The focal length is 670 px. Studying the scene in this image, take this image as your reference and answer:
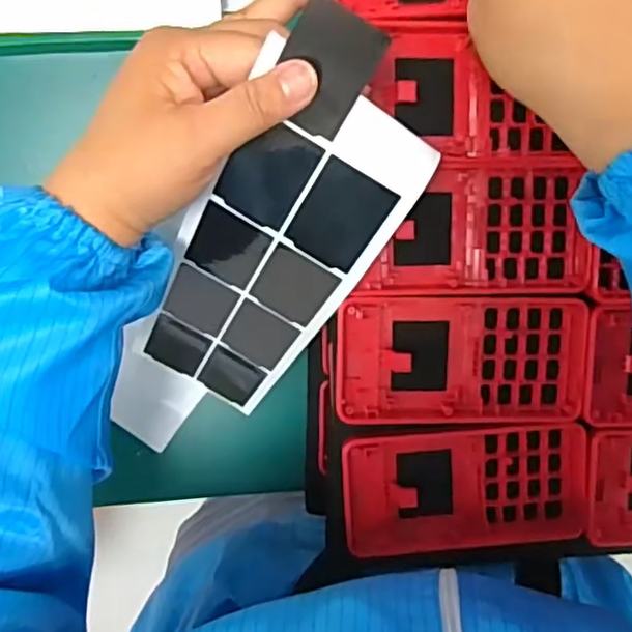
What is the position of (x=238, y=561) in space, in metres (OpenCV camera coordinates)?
(-0.046, 0.145, 0.393)

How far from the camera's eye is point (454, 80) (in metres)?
0.32

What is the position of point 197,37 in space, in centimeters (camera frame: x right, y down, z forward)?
(-4.6, -10.7, 25.6)

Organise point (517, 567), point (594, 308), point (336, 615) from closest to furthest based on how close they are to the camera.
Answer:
point (336, 615) → point (594, 308) → point (517, 567)

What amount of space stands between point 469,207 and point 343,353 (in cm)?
9.4

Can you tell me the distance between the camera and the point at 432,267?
0.33 m

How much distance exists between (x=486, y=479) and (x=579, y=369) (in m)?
0.07

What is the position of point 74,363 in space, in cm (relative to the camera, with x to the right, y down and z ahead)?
(-9.7, 1.9, 26.7)

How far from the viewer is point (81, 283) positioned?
0.873 ft

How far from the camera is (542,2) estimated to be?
0.802 feet

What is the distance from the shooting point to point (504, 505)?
34.8 centimetres

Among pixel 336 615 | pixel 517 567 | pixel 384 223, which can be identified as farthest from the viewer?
pixel 517 567

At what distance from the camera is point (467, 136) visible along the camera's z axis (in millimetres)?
321

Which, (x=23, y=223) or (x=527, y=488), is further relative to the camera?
(x=527, y=488)

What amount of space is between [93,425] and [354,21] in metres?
0.20

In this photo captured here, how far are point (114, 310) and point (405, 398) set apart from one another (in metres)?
0.15

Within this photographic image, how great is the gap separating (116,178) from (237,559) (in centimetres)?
24.3

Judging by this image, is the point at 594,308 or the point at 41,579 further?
the point at 594,308

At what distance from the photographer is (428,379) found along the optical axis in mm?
335

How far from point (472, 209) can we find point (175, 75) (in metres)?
0.15

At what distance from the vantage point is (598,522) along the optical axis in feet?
1.12

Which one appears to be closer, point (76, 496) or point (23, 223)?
point (23, 223)

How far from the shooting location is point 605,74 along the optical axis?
0.779 feet
